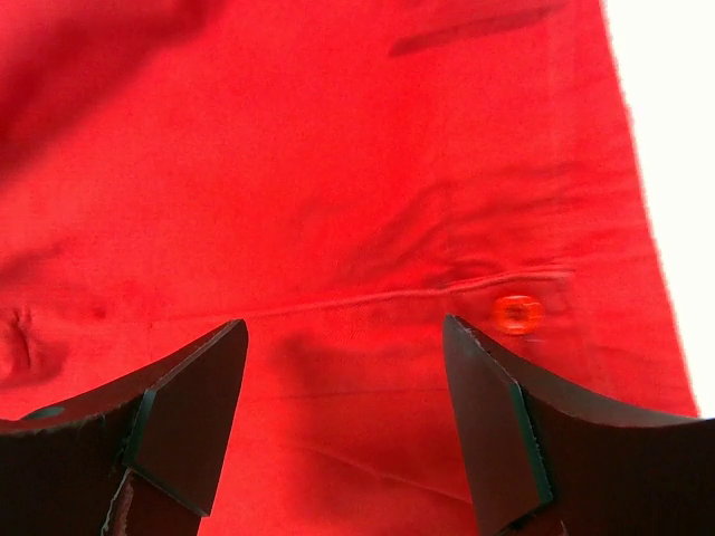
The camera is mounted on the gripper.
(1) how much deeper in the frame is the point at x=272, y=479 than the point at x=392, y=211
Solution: 1.3 inches
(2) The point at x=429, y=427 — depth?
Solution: 6.6 inches
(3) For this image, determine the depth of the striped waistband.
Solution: Not found
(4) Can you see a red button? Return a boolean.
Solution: True
